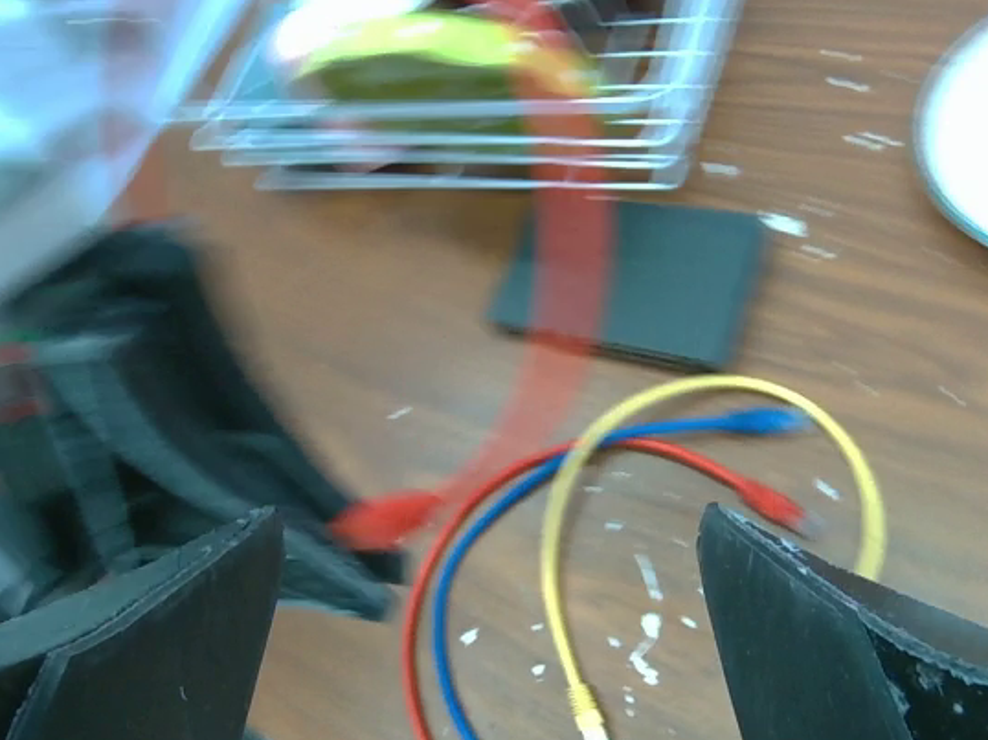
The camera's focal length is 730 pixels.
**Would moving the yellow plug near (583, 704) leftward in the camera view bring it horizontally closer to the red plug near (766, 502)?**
no

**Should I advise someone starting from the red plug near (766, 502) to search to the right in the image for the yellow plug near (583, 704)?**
no

